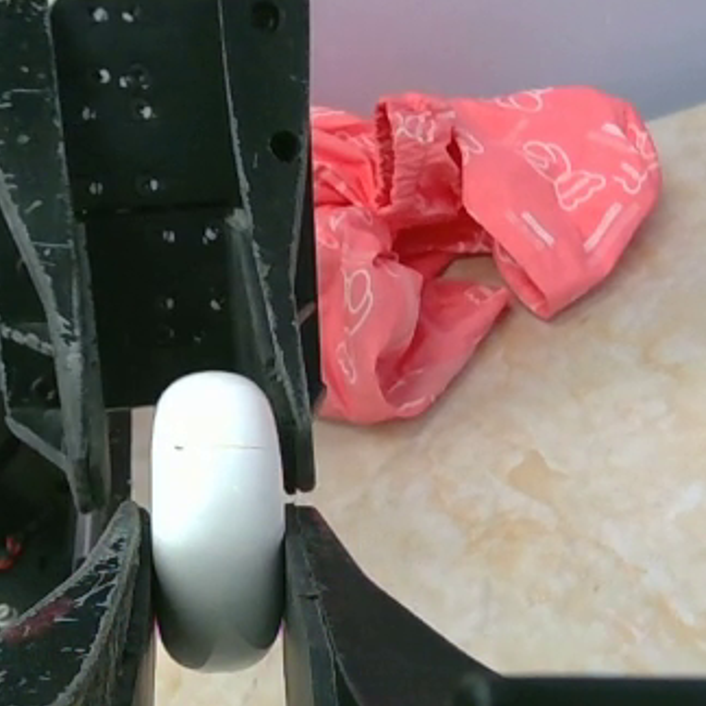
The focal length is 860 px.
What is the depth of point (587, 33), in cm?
71.0
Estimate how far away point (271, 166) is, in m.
0.187
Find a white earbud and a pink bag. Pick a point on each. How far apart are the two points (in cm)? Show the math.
White earbud: at (216, 452), depth ≈ 13.0 cm
Pink bag: at (534, 179), depth ≈ 57.4 cm
Gap in the image plane ≈ 25.1 cm
Depth gap = 57.4 - 13.0 = 44.4 cm
Straight-line distance = √(gap in the image plane² + depth gap²) = √(25.1² + 44.4²) = 51.0 cm
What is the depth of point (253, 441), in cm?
13.3
